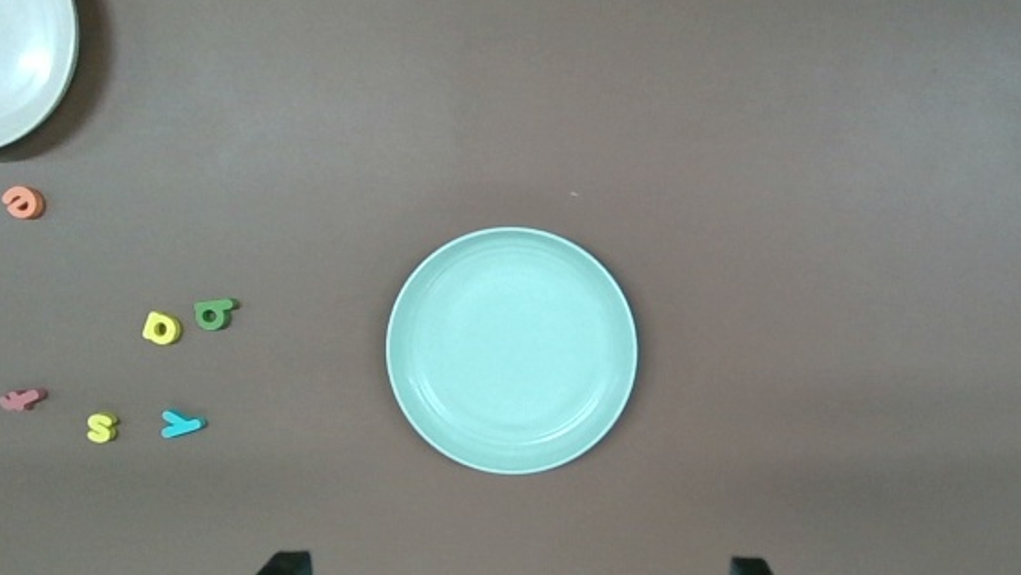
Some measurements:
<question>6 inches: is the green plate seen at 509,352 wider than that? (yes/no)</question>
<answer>yes</answer>
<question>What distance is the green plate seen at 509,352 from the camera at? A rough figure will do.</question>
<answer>approximately 0.58 meters</answer>
